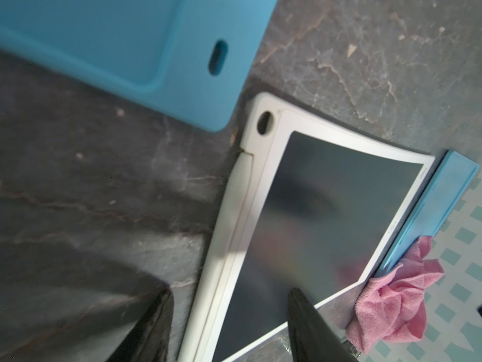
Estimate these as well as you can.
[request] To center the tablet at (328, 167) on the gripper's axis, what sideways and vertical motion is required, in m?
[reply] 0.048 m to the right, then 0.047 m up
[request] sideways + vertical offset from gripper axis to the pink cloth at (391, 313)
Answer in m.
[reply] 0.213 m to the right, then 0.184 m down
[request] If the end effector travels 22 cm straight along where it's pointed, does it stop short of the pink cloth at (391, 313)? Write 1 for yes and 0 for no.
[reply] 0
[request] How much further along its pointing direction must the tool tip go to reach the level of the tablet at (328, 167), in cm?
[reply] Approx. 3.3 cm
